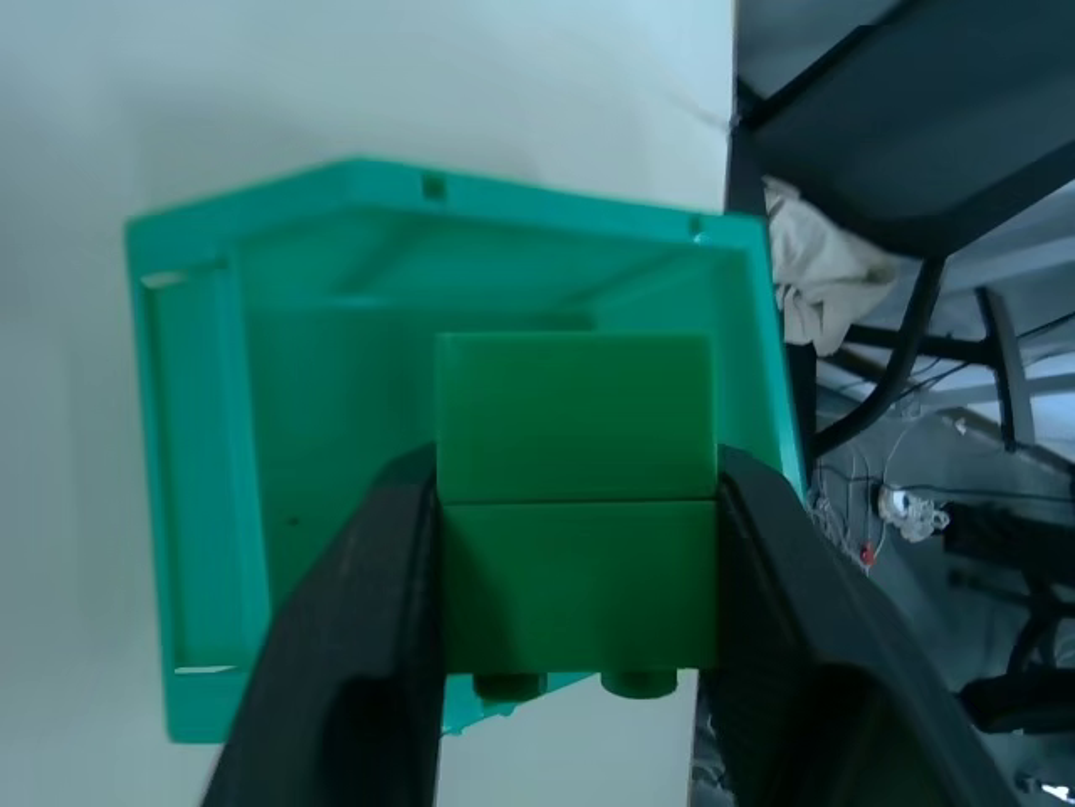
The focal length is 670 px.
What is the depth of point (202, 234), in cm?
14.2
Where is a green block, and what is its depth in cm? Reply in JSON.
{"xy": [580, 416], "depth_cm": 7.8}
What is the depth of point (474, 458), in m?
0.08
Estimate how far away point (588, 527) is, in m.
0.08
